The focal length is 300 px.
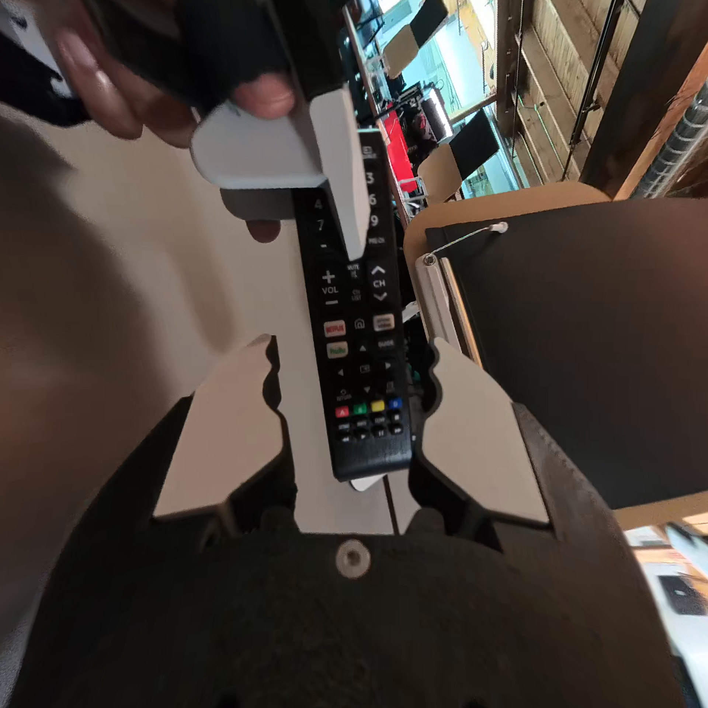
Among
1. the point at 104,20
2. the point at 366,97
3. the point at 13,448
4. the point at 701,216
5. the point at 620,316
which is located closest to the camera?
the point at 104,20

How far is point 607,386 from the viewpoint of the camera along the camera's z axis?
26.7 cm

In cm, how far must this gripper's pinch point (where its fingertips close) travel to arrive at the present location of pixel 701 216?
46.7

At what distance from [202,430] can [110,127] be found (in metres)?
0.137

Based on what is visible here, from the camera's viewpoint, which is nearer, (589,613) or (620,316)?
(589,613)

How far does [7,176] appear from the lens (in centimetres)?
12.7

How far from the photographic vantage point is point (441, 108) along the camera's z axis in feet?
5.944

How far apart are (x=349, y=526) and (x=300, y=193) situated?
0.944 feet

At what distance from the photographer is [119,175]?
17.4 centimetres

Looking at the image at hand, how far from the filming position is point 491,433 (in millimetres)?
81

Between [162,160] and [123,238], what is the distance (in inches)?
3.22

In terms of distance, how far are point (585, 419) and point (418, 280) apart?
194 mm

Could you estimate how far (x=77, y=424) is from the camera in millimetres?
125

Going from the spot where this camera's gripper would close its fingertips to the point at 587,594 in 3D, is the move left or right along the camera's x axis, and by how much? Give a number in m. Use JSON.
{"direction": "right", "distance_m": 0.040}

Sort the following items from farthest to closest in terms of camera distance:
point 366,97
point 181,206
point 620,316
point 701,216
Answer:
point 366,97 → point 701,216 → point 620,316 → point 181,206

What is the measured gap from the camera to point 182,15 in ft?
0.288

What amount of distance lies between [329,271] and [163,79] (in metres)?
0.079

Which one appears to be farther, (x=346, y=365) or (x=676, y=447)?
(x=676, y=447)

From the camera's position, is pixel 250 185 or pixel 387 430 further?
pixel 387 430

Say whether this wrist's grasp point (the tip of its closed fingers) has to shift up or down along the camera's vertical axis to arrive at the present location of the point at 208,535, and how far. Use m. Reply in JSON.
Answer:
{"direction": "down", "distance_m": 0.042}

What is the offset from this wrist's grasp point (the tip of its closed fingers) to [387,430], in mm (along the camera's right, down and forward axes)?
(18, 46, 7)

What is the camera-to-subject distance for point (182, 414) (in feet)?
0.276

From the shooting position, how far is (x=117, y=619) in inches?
1.81

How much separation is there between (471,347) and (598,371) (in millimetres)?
117

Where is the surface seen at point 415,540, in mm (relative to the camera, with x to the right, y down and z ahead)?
(11, 33, 53)

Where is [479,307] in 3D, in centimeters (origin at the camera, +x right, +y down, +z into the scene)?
(12.1, -4.4, 28.5)

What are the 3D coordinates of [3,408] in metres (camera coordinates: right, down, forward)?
(-0.127, 0.020, 0.107)
